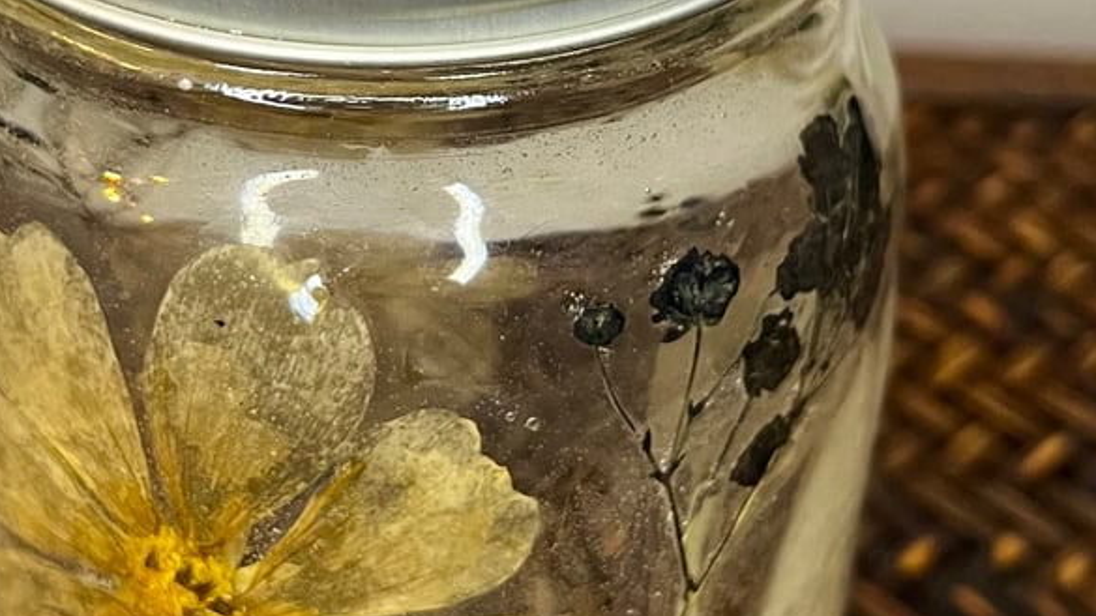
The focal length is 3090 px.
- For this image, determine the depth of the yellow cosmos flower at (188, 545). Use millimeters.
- 237 mm
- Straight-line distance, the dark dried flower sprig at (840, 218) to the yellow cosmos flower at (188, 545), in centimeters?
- 5.8 cm
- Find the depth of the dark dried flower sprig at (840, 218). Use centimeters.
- 24.5 cm
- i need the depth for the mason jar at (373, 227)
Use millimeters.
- 226 mm
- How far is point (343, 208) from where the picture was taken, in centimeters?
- 22.6 cm
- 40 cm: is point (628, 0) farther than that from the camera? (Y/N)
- N
